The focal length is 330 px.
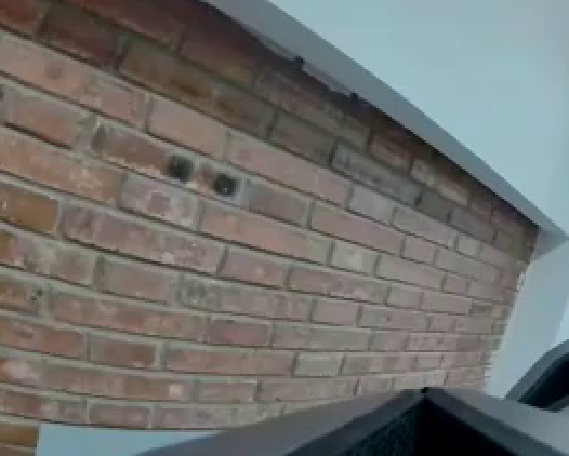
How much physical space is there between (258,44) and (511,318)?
1.173 m

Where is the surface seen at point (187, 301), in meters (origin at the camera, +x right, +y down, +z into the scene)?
(-0.159, 0.115, 0.551)

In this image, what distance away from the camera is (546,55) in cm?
60.2

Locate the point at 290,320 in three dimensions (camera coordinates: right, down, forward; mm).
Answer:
(7, 176, 628)

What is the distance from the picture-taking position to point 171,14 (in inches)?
18.10

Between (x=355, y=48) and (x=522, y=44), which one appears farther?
(x=522, y=44)

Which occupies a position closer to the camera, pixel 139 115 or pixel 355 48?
pixel 355 48

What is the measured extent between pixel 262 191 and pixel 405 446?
0.505 metres

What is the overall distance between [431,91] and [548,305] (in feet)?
3.018

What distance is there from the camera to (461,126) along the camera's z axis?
52.7 cm

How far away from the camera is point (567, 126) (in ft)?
2.292

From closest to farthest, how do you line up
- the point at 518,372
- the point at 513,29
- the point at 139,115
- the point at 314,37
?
the point at 314,37, the point at 139,115, the point at 513,29, the point at 518,372

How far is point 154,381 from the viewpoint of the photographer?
548mm

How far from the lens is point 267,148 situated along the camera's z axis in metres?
0.555

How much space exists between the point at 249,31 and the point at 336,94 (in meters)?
0.183

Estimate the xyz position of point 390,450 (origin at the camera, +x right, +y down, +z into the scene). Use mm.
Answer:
(25, 63, 78)

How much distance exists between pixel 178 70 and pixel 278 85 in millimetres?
156

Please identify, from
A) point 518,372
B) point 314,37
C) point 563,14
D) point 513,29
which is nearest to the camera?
point 314,37

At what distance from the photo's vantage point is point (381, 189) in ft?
2.140

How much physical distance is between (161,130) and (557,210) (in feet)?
3.335

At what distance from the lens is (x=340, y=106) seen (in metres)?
0.584

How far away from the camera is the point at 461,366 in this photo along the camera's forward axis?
2.938ft
